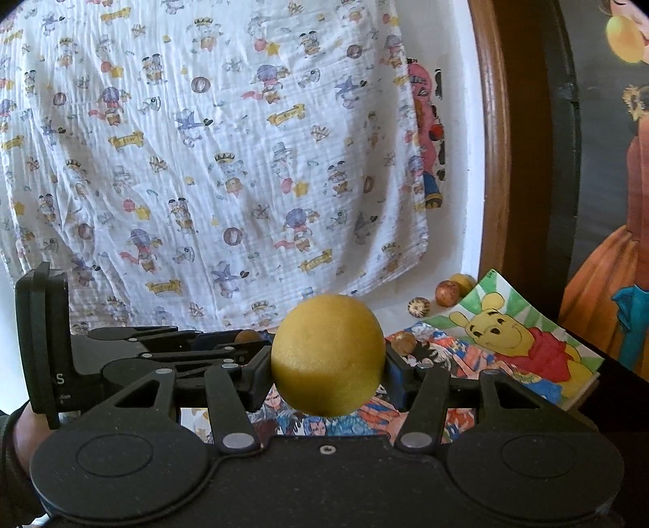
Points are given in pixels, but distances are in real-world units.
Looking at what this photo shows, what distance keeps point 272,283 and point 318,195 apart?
191 mm

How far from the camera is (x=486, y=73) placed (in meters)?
0.516

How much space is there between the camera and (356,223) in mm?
617

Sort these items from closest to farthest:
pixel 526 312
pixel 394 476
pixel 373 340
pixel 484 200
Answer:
pixel 394 476
pixel 373 340
pixel 526 312
pixel 484 200

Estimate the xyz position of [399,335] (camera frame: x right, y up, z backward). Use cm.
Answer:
(13.7, -10.3, -56.2)

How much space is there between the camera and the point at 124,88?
371 millimetres

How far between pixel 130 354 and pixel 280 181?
0.428 m

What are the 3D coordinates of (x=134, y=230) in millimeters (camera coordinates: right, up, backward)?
(-355, 93, -472)

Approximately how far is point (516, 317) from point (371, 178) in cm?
45.8

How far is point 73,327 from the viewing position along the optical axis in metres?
0.462

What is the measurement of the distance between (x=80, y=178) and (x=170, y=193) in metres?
0.194

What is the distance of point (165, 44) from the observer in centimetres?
36.5

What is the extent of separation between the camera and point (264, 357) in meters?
0.121

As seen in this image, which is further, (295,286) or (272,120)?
(295,286)

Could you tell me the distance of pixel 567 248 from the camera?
2.092 ft

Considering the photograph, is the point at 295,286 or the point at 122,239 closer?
the point at 122,239

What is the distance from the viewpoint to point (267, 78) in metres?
0.457

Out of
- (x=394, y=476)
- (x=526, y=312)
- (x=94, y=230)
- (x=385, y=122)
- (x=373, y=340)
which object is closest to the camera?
(x=394, y=476)

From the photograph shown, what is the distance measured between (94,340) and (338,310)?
182 mm

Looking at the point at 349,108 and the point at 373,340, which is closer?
the point at 373,340

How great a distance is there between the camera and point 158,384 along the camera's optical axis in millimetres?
77

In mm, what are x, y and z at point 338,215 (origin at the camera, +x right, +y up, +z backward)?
(21, 125, -580)

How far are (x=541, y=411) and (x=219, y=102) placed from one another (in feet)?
1.886
